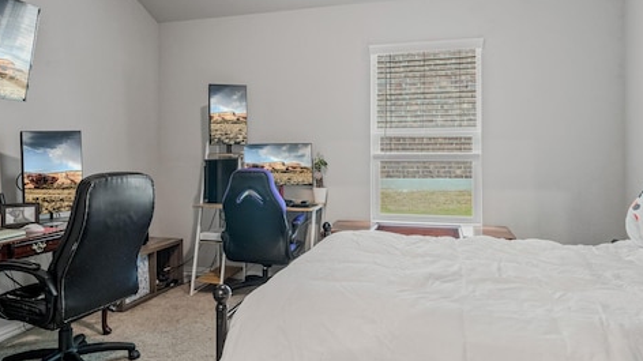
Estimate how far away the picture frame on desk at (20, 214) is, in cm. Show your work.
Opposite edges: (0, 215), (39, 213)
Real size ~ 24.4 cm
Size in pixels = sqrt((39 - 0)**2 + (215 - 213)**2) = 39 px
Focal length ~ 400 px
Depth = focal length * real size / size in pixels = 400 * 24.4 / 39 = 250.3 cm
